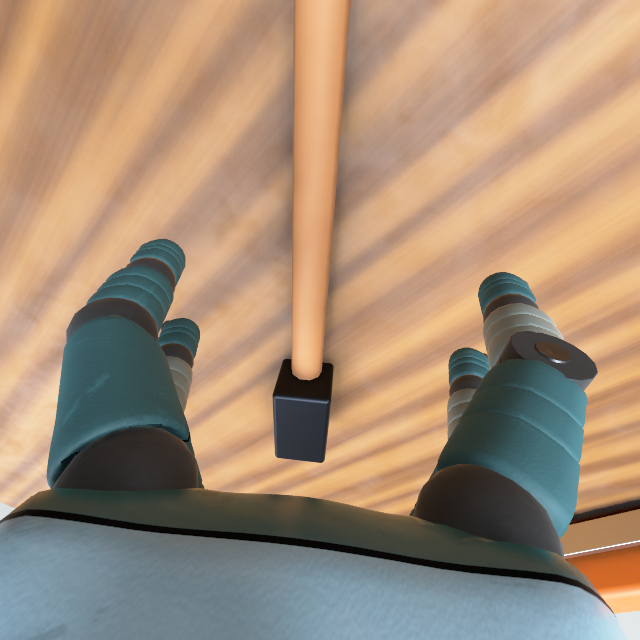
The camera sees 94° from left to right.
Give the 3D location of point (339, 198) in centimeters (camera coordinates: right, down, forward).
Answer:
(1.3, -8.4, 20.5)

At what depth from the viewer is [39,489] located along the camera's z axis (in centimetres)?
48.9

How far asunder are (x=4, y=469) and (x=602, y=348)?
2.587 feet

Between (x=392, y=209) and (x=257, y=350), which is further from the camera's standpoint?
(x=257, y=350)

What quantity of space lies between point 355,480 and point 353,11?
1.452 ft

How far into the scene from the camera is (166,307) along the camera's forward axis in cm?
9.0

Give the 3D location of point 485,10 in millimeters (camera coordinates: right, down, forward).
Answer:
(84, -157, 150)

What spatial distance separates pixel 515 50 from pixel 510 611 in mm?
230

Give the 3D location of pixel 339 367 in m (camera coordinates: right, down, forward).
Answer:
(0.019, 0.046, 0.287)

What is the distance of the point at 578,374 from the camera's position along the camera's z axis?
6.3 centimetres

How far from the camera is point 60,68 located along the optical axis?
0.179 metres

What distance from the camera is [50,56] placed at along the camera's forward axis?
0.176 metres

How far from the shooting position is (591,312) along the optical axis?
0.233m

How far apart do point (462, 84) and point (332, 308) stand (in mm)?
165

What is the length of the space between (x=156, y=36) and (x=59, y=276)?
205 millimetres

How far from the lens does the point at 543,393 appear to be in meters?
0.057

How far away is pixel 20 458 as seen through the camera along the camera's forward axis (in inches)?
17.27

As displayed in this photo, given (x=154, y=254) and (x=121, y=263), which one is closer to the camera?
(x=154, y=254)

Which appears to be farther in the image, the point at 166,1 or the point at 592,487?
the point at 592,487

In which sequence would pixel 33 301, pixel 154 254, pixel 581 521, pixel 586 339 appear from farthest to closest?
pixel 581 521 > pixel 33 301 > pixel 586 339 > pixel 154 254

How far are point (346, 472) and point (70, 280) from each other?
365 mm

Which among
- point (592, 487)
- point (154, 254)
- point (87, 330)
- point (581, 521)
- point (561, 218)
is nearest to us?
point (87, 330)

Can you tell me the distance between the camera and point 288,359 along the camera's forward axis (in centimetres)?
28.3
